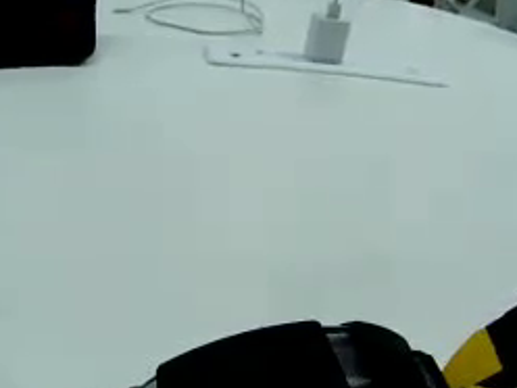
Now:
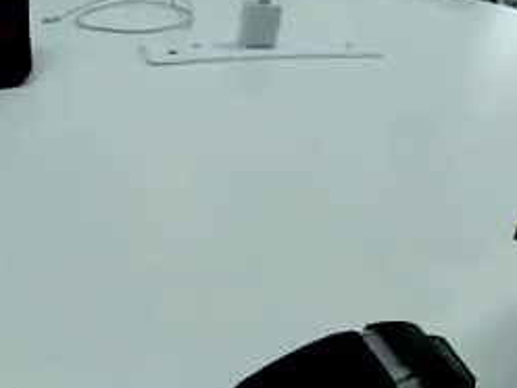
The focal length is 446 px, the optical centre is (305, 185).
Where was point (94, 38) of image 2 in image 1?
[161, 33]
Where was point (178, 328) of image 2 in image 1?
[176, 316]
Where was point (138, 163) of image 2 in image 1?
[177, 153]
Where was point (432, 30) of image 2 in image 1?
[503, 69]
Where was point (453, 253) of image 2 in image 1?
[485, 289]
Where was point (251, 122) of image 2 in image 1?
[300, 130]
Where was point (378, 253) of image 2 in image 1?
[404, 277]
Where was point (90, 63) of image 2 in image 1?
[152, 55]
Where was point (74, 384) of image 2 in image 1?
[58, 350]
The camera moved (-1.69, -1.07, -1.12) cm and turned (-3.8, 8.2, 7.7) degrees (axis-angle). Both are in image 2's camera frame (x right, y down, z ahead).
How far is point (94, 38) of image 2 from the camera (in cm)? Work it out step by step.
In image 1: (161, 33)
Lens distortion: too large to triangulate
Depth by eye: about 43.6 cm
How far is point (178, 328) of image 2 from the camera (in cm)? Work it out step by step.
In image 1: (176, 316)
Lens distortion: too large to triangulate
Depth by eye: about 18.8 cm
